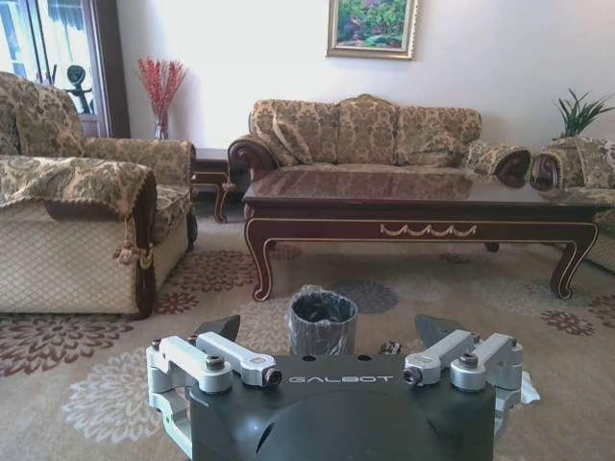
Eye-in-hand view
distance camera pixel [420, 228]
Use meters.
1.740 meters
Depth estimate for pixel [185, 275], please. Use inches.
80.8 inches
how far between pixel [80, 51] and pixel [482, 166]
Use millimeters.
3326 millimeters
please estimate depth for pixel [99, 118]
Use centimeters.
303.6 centimeters
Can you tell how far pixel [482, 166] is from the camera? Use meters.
2.967 meters
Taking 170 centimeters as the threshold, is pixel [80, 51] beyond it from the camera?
yep
